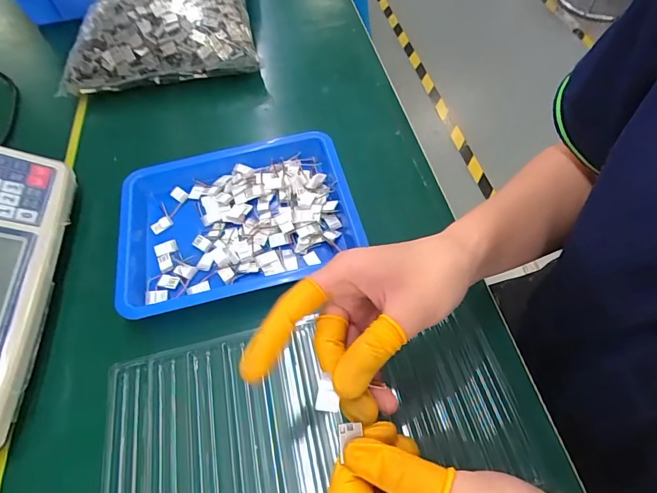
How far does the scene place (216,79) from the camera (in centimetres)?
53.2

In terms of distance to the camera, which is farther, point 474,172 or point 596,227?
point 474,172

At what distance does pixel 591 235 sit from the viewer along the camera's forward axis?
0.275 meters

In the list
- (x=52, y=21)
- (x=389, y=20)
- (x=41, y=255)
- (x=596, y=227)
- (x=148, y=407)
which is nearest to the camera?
(x=596, y=227)

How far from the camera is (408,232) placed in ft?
1.464

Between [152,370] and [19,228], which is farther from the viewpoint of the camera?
[19,228]

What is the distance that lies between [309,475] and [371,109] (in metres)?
0.391

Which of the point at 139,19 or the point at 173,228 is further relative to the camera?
the point at 139,19

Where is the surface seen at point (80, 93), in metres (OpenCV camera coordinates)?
(-0.306, -0.190, 0.512)

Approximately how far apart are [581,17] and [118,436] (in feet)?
8.193

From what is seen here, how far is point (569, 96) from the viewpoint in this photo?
0.322m

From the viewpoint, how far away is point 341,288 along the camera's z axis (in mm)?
230

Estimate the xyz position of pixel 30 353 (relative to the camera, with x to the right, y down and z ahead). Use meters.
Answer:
(-0.233, 0.084, 0.324)

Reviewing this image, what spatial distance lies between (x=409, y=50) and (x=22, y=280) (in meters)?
1.873

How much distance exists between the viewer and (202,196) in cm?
42.2

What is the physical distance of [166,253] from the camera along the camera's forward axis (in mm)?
385

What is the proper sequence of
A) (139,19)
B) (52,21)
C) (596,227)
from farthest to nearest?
(52,21)
(139,19)
(596,227)

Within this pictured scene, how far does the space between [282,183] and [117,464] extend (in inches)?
10.64

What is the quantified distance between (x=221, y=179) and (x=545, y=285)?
0.315m

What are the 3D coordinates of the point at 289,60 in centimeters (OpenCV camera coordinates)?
(-5.2, -25.0, 55.5)

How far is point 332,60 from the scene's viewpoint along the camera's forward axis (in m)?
0.544

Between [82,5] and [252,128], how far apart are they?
324 mm

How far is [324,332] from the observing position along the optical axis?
0.766 ft
